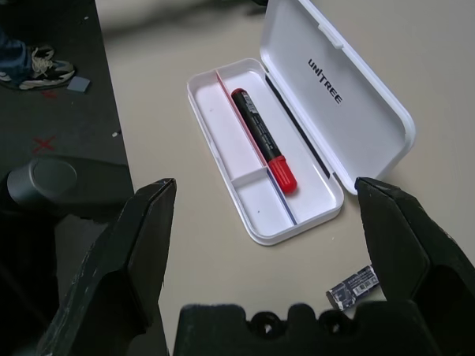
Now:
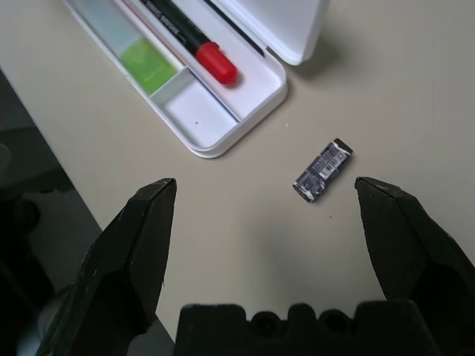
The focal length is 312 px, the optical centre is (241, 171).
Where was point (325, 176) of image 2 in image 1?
[357, 293]
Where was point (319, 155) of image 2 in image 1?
[356, 273]
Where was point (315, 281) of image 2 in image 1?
out of view
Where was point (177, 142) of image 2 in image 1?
[238, 222]
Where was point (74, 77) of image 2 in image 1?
[173, 144]
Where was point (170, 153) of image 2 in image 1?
[230, 230]
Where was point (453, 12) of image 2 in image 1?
out of view
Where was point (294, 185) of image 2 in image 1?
[329, 292]
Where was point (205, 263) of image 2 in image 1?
hidden
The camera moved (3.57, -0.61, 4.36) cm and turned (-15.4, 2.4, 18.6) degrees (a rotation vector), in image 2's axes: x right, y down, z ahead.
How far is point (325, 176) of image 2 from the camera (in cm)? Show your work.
Match in image 1: (357, 293)
Lens distortion: small
With the camera's turn undone = (357, 293) rotated by (15.4, -2.4, -18.6) degrees = (355, 166)
Disparity in x = 355 − 325 = 30 px
Pixels from centre = 355 − 241 = 114 px
Depth = (focal length × move right − pixels from centre × move ahead) / disparity = (312 × 3.57 − 114 × 4.36) / 30 = (1113.84 − 497.04) / 30 = 616.8 / 30 = 20.6 cm
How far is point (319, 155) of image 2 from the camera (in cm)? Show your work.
Match in image 1: (356, 273)
Lens distortion: small
With the camera's turn undone = (356, 273) rotated by (15.4, -2.4, -18.6) degrees = (350, 149)
Disparity in x = 350 − 319 = 31 px
Pixels from centre = 350 − 241 = 109 px
Depth = (focal length × move right − pixels from centre × move ahead) / disparity = (312 × 3.57 − 109 × 4.36) / 31 = (1113.84 − 475.24) / 31 = 638.6 / 31 = 20.6 cm
